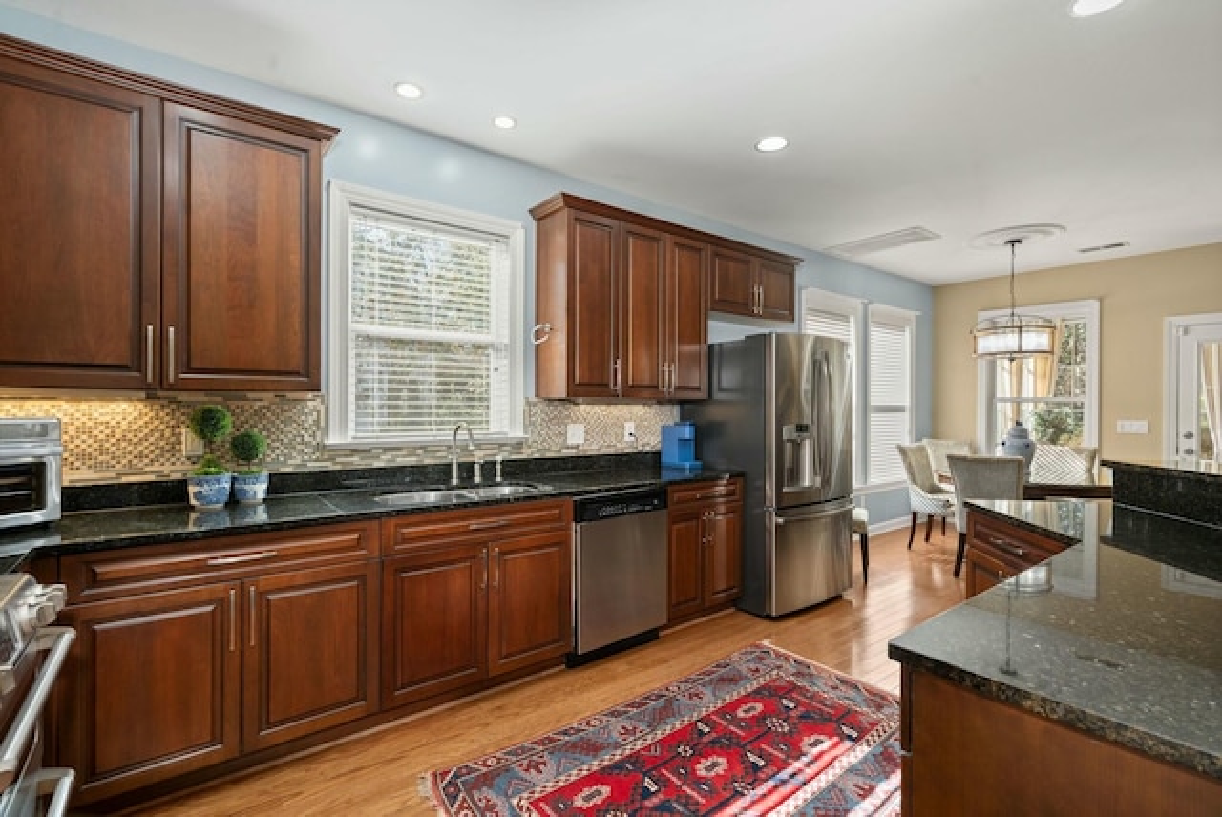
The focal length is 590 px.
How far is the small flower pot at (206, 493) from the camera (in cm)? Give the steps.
Edges: (186, 489), (231, 489)
Physical size ≈ 17.2 cm
Apparent size = 231 - 186 = 45 px
Distance = focal length × physical size / apparent size = 590 × 17.2 / 45 = 225.5 cm
